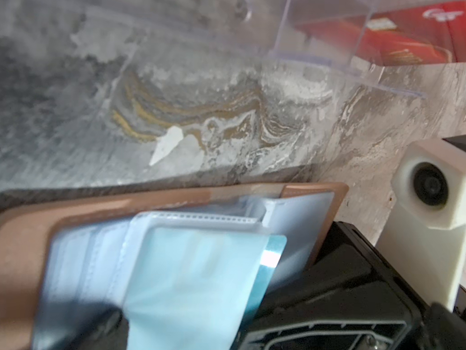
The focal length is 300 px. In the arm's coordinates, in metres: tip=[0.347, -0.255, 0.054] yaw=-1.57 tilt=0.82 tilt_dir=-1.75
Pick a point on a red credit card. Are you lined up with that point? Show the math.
Red credit card: pixel (436, 33)
Where the gripper would land if lowered vertically: (212, 266)
Gap right in the picture ≈ 0.077 m
Gap up in the picture ≈ 0.068 m
Picture right, in the arm's axes = (cos(yaw), sin(yaw)) = (cos(-1.57), sin(-1.57)) = (0.001, -1.000)
Picture up, in the arm's axes = (-sin(yaw), cos(yaw)) = (1.000, 0.001)
Move = gap right · picture right + gap up · picture up = 0.077 · (0.001, -1.000) + 0.068 · (1.000, 0.001) = (0.068, -0.077) m
New position = tip + move = (0.347, -0.255) + (0.068, -0.077) = (0.415, -0.332) m
Length of the move = √(0.068² + (-0.077)²) = 0.103 m
Lined up (within 0.02 m)? 0.103 ≥ 0.02, so no
